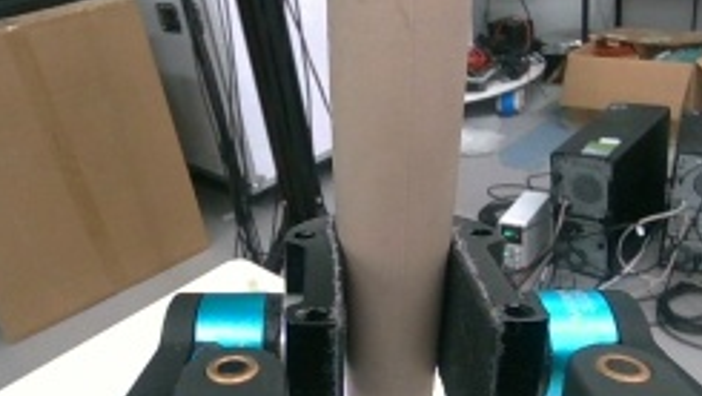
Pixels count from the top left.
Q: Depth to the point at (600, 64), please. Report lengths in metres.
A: 2.476 metres.
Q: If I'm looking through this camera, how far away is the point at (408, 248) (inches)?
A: 3.6 inches.
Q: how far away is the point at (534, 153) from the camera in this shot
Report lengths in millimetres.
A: 2518 millimetres.
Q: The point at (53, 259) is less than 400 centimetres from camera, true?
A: Yes.
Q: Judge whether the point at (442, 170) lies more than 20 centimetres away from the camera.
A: No.
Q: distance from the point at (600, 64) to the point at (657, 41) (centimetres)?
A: 29.7 centimetres.
